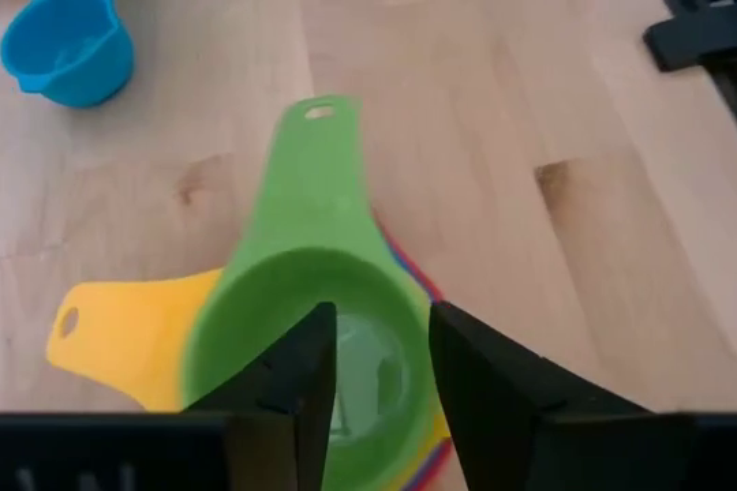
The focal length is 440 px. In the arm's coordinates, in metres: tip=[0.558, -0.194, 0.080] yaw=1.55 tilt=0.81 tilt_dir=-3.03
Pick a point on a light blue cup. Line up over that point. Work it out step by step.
Light blue cup: pixel (66, 51)
Spot straight below the gripper: (395, 377)
Gap right in the image ≈ -0.185 m
Gap up in the image ≈ 0.190 m
Image right, in the arm's axes = (cos(yaw), sin(yaw)) = (cos(1.55), sin(1.55)) = (0.021, 1.000)
Image up, in the arm's axes = (-sin(yaw), cos(yaw)) = (-1.000, 0.021)
Move = gap right × image right + gap up × image up = -0.185 × (0.021, 1.000) + 0.190 × (-1.000, 0.021) = (-0.194, -0.181) m
Goal = tip + move = (0.558, -0.194) + (-0.194, -0.181) = (0.364, -0.375) m
Distance to move = √((-0.194)² + (-0.181)²) = 0.265 m
Lined up before moving (within 0.02 m)? 0.265 ≥ 0.02, so no
